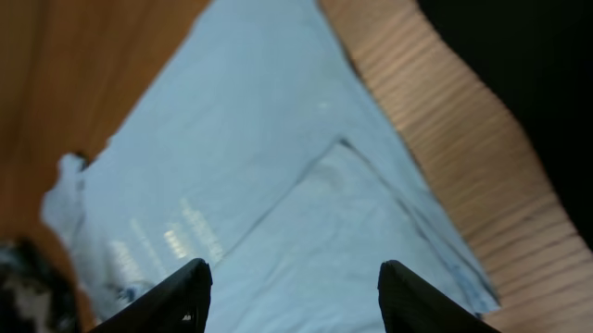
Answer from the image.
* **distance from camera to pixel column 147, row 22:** 34.1 cm.
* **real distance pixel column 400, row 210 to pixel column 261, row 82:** 17.0 cm.
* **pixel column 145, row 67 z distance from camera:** 35.9 cm.
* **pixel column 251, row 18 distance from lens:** 27.5 cm.
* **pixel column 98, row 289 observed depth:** 53.1 cm.
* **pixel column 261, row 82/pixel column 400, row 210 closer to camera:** Pixel column 400, row 210.
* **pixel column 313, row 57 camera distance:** 25.5 cm.
